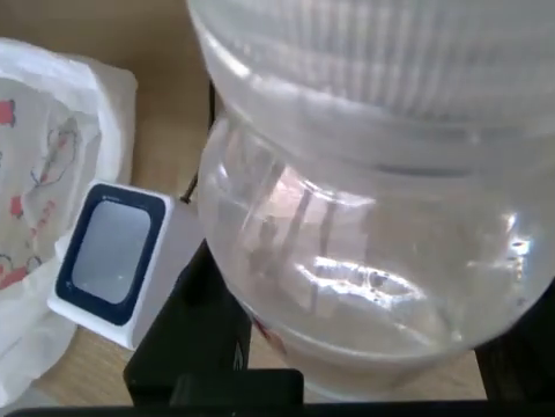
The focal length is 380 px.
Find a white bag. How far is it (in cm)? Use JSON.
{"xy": [42, 104], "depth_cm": 42.5}
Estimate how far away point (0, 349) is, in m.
0.306
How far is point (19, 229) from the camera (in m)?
0.403
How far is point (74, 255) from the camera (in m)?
0.278
